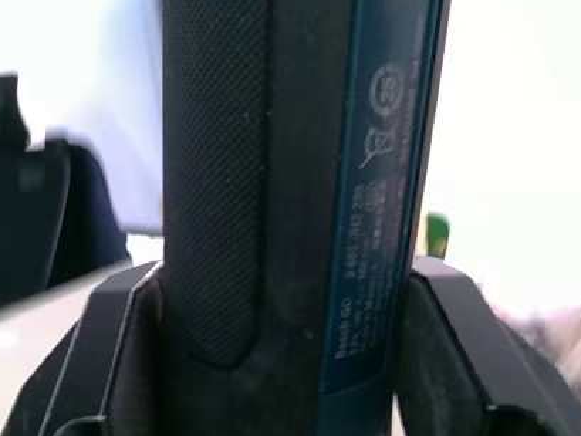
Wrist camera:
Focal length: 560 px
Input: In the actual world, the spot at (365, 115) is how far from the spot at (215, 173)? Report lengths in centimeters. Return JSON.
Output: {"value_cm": 1.9}
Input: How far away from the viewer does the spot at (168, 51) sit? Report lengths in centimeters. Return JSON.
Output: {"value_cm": 7.2}
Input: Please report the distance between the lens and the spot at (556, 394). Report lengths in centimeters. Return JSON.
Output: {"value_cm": 6.3}
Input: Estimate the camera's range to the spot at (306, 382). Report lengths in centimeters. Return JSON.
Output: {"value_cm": 7.4}
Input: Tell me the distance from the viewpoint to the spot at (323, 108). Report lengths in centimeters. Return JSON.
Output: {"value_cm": 6.5}
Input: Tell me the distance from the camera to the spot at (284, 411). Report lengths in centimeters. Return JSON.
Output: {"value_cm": 7.5}
